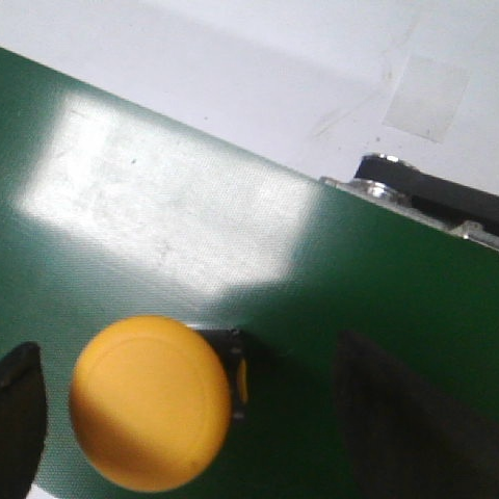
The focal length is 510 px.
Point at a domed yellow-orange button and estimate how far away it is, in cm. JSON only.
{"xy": [149, 397], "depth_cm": 10.2}
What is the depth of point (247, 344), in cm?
18.6
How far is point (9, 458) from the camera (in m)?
0.094
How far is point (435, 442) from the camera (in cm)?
7.4
